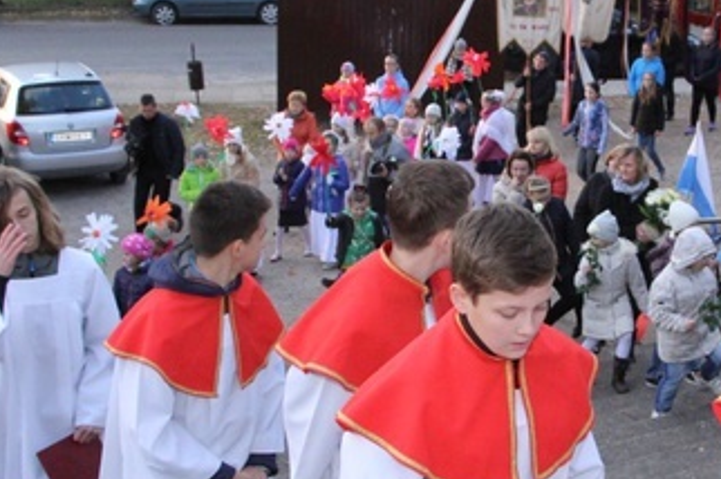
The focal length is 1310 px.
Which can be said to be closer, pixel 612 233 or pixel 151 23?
pixel 612 233

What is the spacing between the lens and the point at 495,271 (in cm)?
340

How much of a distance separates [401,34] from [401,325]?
17.6 m

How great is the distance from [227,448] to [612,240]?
5007 mm

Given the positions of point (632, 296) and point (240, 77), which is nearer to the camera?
point (632, 296)

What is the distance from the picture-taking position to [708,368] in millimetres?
8766

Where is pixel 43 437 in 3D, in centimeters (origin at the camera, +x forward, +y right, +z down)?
(539, -125, 79)

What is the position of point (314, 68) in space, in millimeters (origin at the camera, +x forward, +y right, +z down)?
(21634, -731, -2809)

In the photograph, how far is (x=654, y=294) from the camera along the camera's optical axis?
856 centimetres

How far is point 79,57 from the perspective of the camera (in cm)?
2846

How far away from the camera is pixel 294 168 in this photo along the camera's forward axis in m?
13.6

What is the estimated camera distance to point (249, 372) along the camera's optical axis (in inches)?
185

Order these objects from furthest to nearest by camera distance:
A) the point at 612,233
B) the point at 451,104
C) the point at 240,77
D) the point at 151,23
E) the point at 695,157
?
the point at 151,23 → the point at 240,77 → the point at 451,104 → the point at 695,157 → the point at 612,233

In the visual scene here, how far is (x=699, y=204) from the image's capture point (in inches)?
450

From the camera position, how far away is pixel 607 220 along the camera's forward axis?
9083 mm

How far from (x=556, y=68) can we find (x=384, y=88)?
492 cm

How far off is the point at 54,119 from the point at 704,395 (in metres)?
10.8

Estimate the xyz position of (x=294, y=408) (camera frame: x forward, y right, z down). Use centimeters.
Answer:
(418, -20, 53)

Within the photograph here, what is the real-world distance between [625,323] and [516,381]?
5887 mm

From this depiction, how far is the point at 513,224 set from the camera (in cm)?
346

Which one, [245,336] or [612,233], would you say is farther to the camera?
[612,233]

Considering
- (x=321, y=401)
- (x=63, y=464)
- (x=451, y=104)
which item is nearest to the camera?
(x=321, y=401)

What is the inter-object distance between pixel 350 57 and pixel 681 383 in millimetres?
13010
